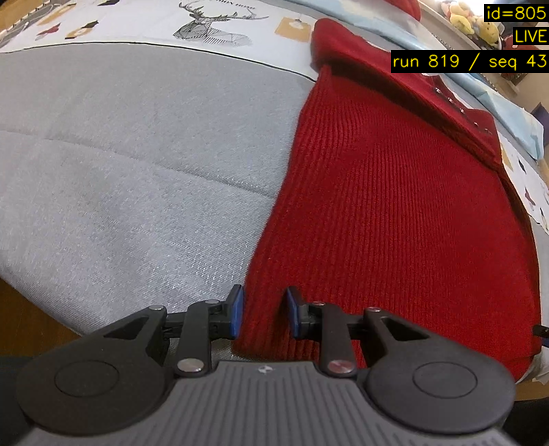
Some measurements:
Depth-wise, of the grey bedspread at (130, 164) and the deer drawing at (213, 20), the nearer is the grey bedspread.
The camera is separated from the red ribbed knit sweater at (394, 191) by 23 cm.
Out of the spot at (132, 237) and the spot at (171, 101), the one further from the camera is the spot at (171, 101).
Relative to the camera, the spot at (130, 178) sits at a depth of 18 cm.
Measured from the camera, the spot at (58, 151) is 18 cm away.
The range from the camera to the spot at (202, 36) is 30 cm.
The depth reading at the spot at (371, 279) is 17 cm.
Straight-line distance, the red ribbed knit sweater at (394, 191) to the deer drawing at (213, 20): 41 cm.
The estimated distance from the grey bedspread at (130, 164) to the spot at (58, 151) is 9 cm.
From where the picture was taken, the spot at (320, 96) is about 27 cm away.
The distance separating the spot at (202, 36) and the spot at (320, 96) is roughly 21 cm.
